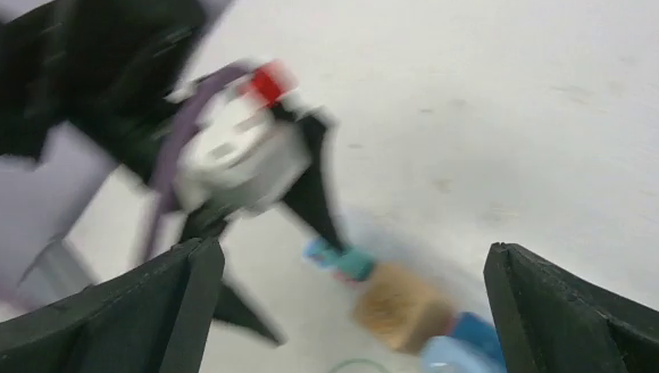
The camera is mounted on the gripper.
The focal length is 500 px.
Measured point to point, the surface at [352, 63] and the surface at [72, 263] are 51.4 centimeters apart.
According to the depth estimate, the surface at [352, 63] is 63.7 centimeters from the camera.
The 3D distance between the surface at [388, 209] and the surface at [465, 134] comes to 11.4 centimeters.
